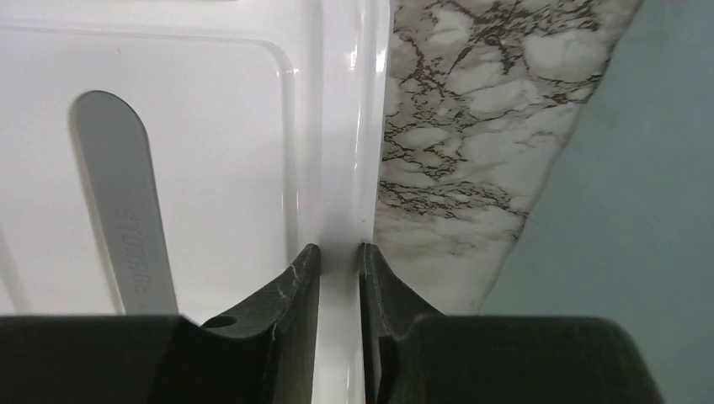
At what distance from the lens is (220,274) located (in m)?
0.199

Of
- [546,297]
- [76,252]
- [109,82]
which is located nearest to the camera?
[109,82]

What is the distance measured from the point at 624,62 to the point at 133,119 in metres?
0.228

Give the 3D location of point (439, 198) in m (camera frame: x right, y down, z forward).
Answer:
(0.043, -0.004, 0.199)

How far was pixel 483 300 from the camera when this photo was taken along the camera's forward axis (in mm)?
224

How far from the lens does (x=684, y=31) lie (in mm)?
162

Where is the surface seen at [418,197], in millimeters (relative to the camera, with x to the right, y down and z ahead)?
(31, -5, 199)

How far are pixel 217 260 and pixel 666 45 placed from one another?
0.241 metres

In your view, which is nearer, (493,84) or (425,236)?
(493,84)

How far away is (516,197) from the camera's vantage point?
19.8 centimetres

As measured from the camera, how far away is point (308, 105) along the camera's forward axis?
160 mm

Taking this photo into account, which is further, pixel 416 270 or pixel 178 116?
pixel 416 270

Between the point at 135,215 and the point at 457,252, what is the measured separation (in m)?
0.173

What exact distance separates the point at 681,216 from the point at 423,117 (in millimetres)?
156

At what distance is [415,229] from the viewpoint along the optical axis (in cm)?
20.6

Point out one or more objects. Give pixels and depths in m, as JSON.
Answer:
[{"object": "lid", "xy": [210, 126], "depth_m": 0.169}, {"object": "bench", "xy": [455, 151], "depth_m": 0.189}]

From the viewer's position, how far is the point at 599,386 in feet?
0.100

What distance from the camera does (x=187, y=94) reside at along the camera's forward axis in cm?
16.3
